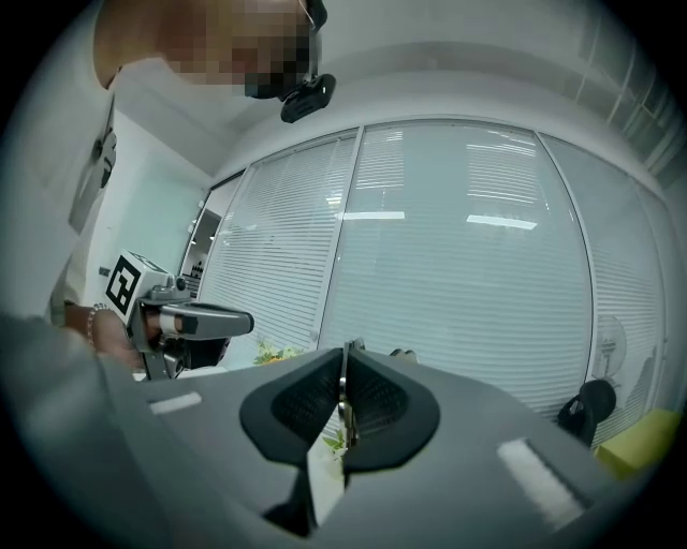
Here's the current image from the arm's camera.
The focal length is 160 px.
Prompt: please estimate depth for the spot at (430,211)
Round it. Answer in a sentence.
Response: From the viewpoint of this photo, the spot at (430,211) is 57 cm away.

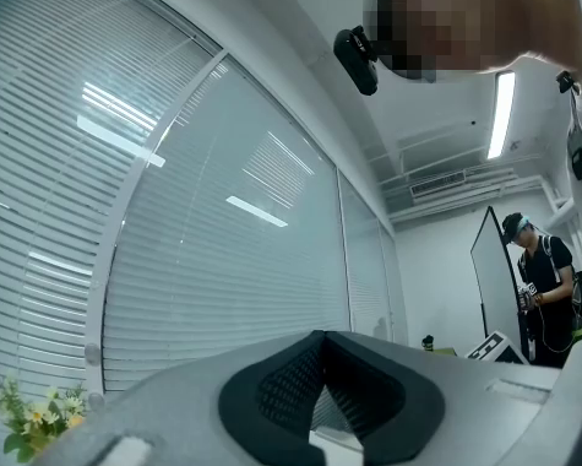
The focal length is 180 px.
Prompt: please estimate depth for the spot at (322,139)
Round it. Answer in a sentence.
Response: From the viewpoint of this photo, the spot at (322,139) is 138 cm away.

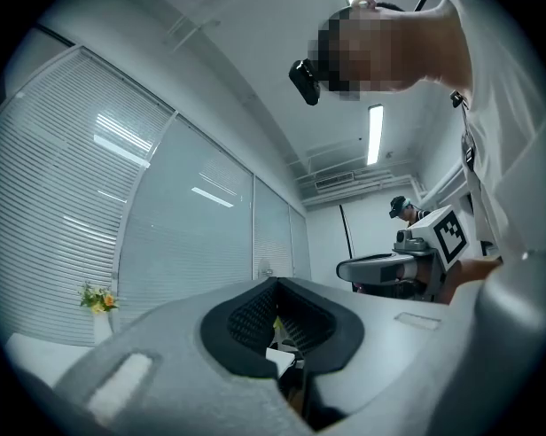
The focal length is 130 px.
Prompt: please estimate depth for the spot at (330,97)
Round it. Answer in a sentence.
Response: From the viewpoint of this photo, the spot at (330,97) is 152 cm away.

